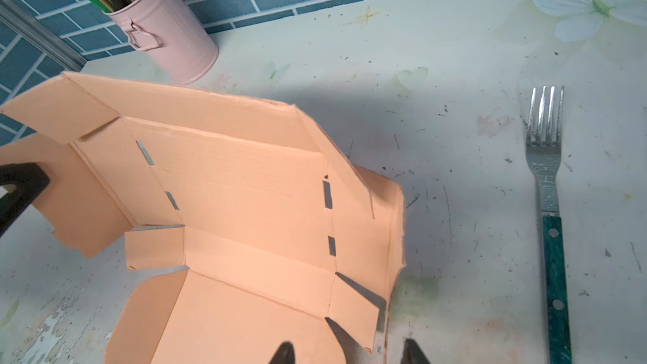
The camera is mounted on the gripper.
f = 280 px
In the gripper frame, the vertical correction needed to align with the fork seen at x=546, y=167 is 3 mm up.
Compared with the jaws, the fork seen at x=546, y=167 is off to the right.
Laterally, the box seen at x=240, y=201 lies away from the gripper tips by 72 mm left.
